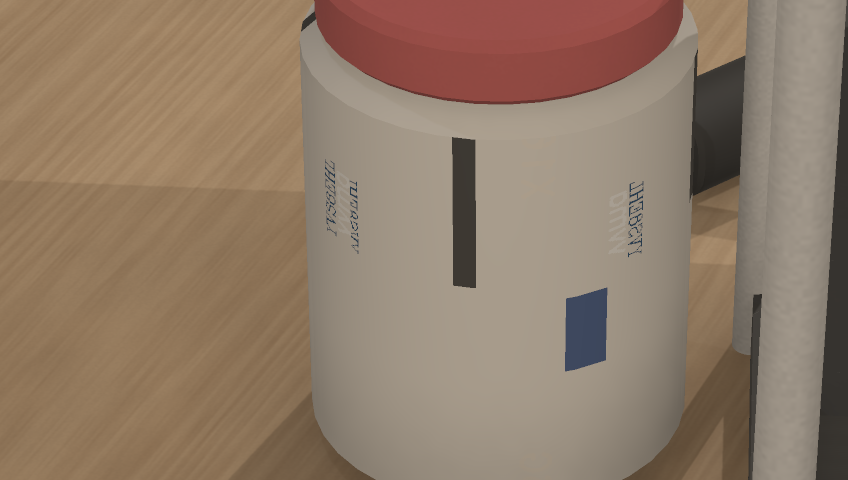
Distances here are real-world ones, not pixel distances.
The direct distance between the spot at pixel [76, 259] and the spot at pixel [494, 249] works out to 0.162 metres.
Measured point to point, the spot at pixel [194, 5] and the spot at pixel [724, 105] are 0.167 metres apart.
In camera coordinates, the spot at pixel [130, 466] has a depth of 0.777 metres.
